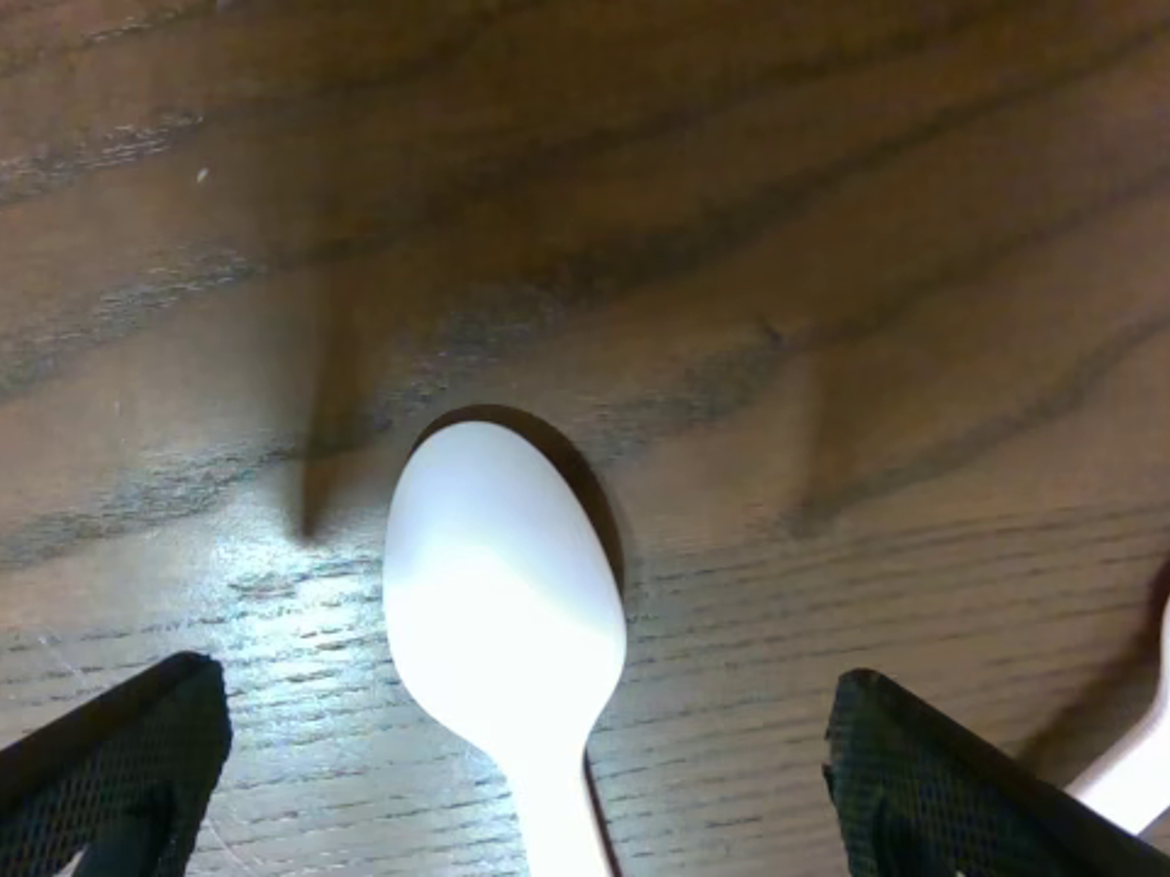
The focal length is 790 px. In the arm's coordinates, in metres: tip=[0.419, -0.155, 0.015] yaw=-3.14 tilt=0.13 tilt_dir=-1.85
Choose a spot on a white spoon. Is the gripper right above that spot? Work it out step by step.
White spoon: pixel (498, 583)
Where the gripper would land: (516, 636)
Offset right in the image ~ -0.002 m
Offset up in the image ~ 0.008 m
Image right, in the arm's axes = (cos(yaw), sin(yaw)) = (cos(-3.14), sin(-3.14)) = (-1.000, -0.002)
Image up, in the arm's axes = (-sin(yaw), cos(yaw)) = (0.002, -1.000)
Move = offset right * image right + offset up * image up = -0.002 * (-1.000, -0.002) + 0.008 * (0.002, -1.000) = (0.002, -0.008) m
New position = tip + move = (0.419, -0.155) + (0.002, -0.008) = (0.421, -0.163) m
Length of the move = sqrt(0.002**2 + (-0.008)**2) = 0.008 m
Lined up (within 0.02 m)? 0.008 < 0.02, so yes
